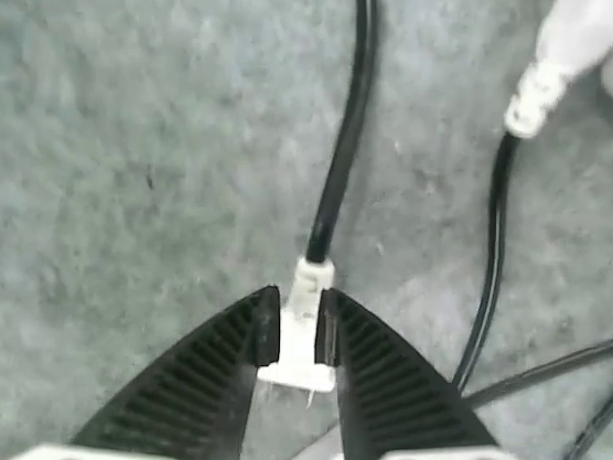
**Question:** depth of pixel (251, 248)
[centimeters] Tell me briefly.
**Answer:** I'd estimate 14.6 centimetres.

**Question:** Which is nearer in depth, pixel (365, 444) or the small white two-prong plug at (298, 340)? Tell me briefly.
**Answer:** Pixel (365, 444) is nearer the lens.

**Question:** What's the camera depth reading for pixel (82, 202)? [centimeters] Tell me briefly.
**Answer:** Pixel (82, 202) sits about 14.2 centimetres away.

